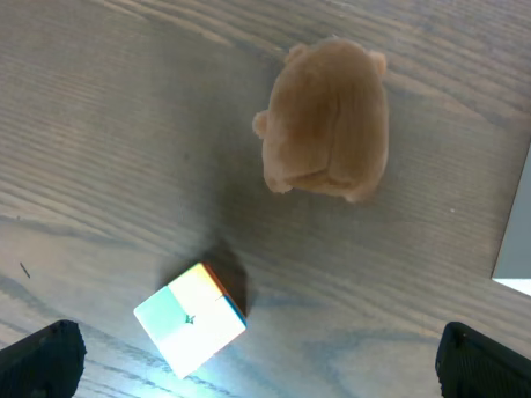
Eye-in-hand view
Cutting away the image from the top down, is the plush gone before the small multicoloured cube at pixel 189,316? Yes.
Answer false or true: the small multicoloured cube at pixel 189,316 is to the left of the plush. True.
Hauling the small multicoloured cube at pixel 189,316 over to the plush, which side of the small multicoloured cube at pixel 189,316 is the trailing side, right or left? Left.
